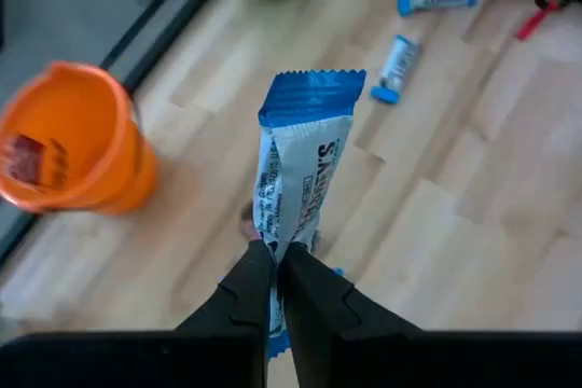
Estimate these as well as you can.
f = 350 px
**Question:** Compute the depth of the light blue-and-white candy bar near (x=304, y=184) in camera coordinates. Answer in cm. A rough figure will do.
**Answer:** 9cm from the camera.

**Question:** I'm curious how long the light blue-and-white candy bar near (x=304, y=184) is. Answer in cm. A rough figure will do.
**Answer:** Best guess, 5cm.

